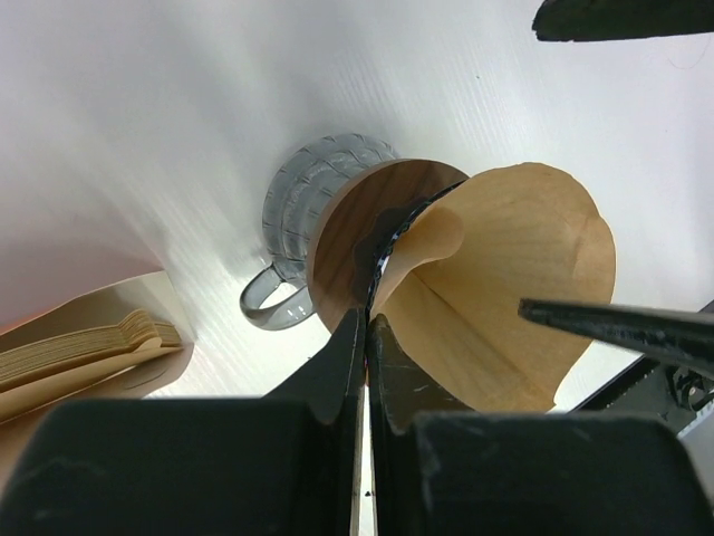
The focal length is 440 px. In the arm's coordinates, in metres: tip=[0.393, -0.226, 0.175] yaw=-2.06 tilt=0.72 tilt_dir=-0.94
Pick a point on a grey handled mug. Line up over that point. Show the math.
Grey handled mug: at (326, 164)
Going straight down, the gripper lands at: (328, 289)
Gap right in the picture ≈ 0.022 m
Gap up in the picture ≈ 0.052 m
Picture right, in the arm's axes = (cos(yaw), sin(yaw)) = (cos(-2.06), sin(-2.06)) = (-0.470, -0.883)
Picture up, in the arm's axes = (-sin(yaw), cos(yaw)) = (0.883, -0.470)
Move = gap right · picture right + gap up · picture up = 0.022 · (-0.470, -0.883) + 0.052 · (0.883, -0.470) = (0.036, -0.044) m
Goal = tip + move = (0.393, -0.226) + (0.036, -0.044) = (0.429, -0.270) m
Length of the move = √(0.036² + (-0.044)²) = 0.057 m
Lined up before the move (within 0.02 m)? 0.057 ≥ 0.02, so no
